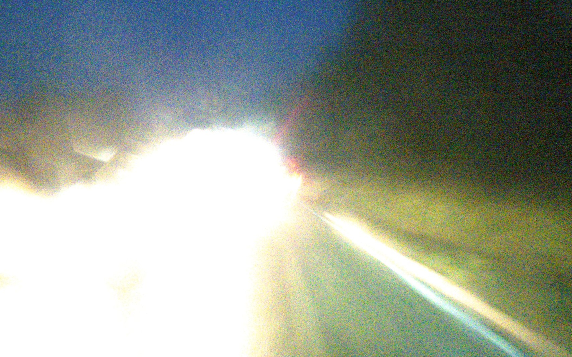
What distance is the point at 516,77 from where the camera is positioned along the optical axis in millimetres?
16190

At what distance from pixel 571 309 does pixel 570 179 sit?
6.11m

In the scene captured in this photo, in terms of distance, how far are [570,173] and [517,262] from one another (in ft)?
11.8

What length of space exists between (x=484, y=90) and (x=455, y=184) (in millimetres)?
4274

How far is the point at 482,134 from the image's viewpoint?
807 inches

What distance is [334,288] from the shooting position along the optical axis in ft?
25.4

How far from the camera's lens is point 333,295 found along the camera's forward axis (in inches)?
285

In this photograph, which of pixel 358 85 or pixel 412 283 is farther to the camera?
pixel 358 85

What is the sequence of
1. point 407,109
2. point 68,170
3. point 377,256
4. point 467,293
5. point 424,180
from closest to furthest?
1. point 467,293
2. point 68,170
3. point 377,256
4. point 424,180
5. point 407,109

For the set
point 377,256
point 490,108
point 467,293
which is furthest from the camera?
point 490,108

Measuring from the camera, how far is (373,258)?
35.8 feet

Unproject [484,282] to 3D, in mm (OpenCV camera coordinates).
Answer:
(2504, 1252, 7083)

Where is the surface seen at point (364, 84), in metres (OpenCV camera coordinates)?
(5.05, -5.76, 35.76)

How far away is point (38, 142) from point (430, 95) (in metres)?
48.6

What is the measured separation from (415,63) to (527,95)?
749cm

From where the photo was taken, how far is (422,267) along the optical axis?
9.04 meters

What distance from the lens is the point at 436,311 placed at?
6.72 m

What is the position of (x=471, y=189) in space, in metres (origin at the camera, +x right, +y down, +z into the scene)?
(4.77, 0.27, 14.46)

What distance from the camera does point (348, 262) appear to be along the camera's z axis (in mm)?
9654

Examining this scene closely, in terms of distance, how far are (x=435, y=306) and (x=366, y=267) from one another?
2.23 meters

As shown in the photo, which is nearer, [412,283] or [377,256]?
[412,283]

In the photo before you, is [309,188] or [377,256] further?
[309,188]

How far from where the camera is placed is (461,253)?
362 inches
